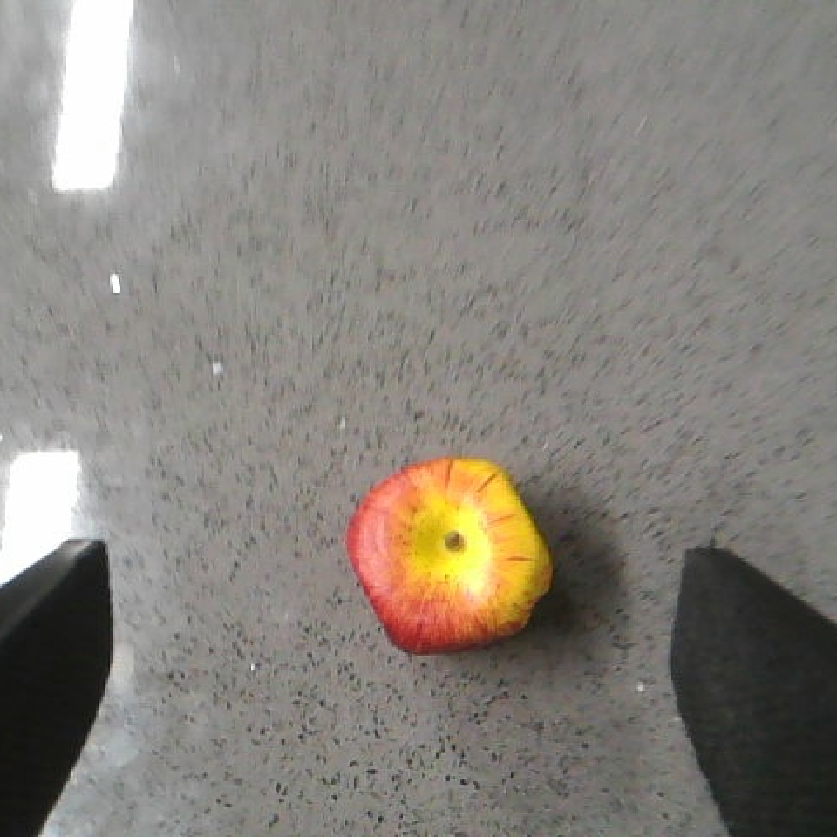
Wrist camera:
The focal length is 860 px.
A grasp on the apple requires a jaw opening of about fifty-seven millimetres.
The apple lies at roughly two hundred seventy-three millimetres from the camera.
